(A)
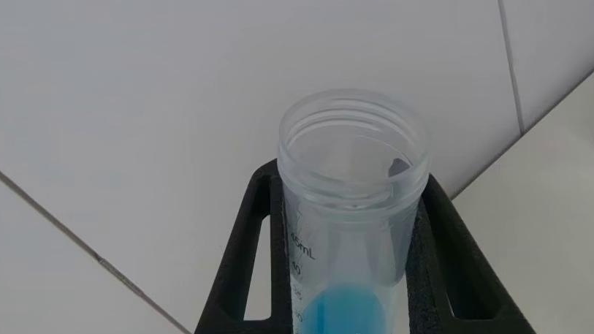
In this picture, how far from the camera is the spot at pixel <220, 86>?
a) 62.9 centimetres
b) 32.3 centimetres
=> b
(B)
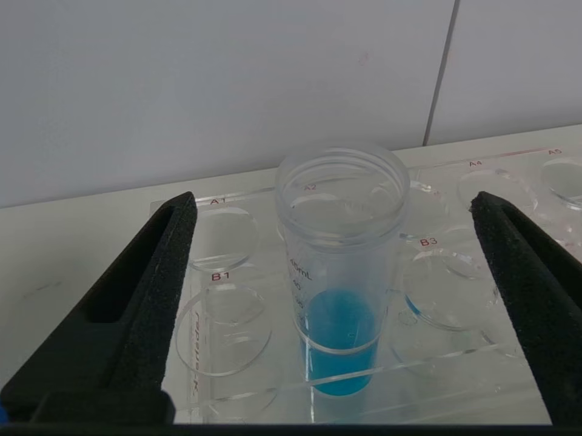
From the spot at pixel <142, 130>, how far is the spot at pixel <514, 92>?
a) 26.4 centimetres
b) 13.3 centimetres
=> a
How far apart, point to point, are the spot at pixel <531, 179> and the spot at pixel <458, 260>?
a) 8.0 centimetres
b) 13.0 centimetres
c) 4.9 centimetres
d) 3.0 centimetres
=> c
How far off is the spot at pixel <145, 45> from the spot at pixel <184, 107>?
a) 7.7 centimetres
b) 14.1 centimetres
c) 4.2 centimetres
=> c
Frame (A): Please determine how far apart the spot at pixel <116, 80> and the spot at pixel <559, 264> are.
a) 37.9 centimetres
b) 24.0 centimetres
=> a
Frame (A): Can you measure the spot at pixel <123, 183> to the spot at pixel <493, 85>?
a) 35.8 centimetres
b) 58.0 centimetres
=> a
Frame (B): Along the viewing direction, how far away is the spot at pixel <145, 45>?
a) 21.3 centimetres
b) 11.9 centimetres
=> a
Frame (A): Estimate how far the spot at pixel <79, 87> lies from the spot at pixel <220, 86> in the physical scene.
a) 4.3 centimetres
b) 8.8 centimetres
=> b
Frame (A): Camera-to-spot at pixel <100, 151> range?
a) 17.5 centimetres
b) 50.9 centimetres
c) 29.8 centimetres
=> c
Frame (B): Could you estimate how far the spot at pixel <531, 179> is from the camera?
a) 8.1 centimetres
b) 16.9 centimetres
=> b
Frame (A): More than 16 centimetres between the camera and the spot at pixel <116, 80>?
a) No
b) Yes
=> b
